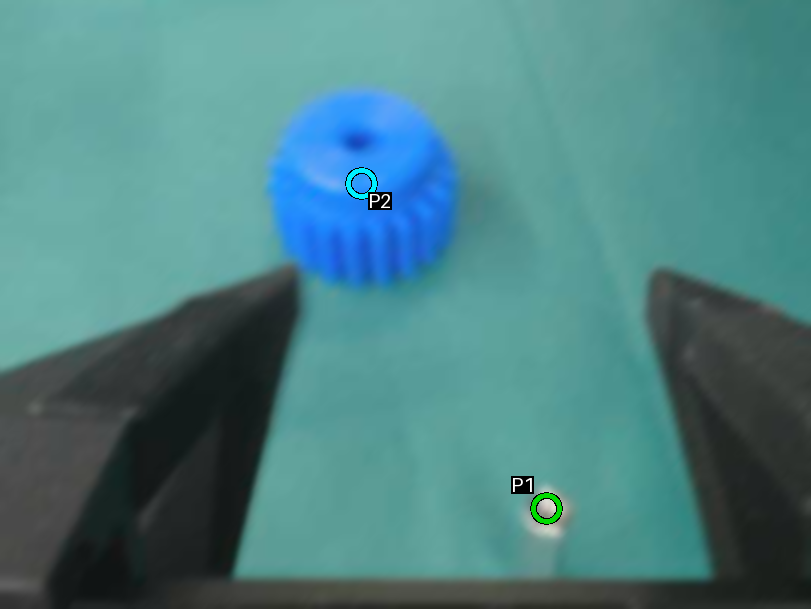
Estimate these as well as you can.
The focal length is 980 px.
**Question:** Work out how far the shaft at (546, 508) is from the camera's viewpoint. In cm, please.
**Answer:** Approximately 25.8 centimeters.

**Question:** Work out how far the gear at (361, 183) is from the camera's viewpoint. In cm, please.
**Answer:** Approximately 32.0 centimeters.

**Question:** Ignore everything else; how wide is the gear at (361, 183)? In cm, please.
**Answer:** Approximately 6.6 centimeters.

